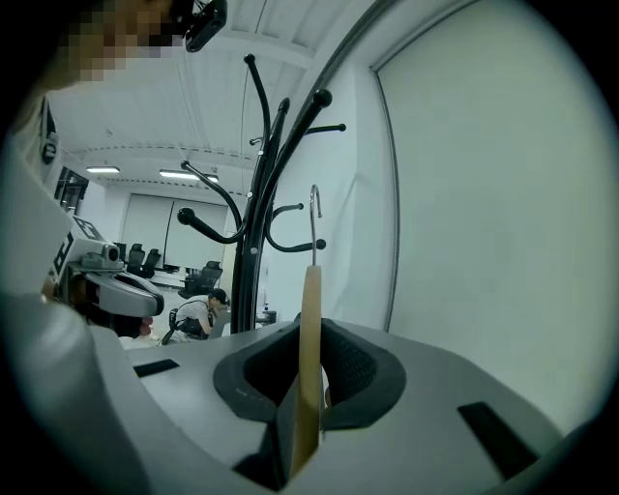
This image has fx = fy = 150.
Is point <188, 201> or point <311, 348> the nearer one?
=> Point <311, 348>.
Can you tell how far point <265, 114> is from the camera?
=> 236 millimetres.
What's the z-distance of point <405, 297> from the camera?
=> 392 millimetres.
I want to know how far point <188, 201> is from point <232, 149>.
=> 2734 millimetres.
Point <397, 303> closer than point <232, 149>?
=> Yes.
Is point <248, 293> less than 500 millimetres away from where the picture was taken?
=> Yes.
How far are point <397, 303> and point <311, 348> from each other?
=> 450 millimetres.
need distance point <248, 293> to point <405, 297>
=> 438 millimetres.
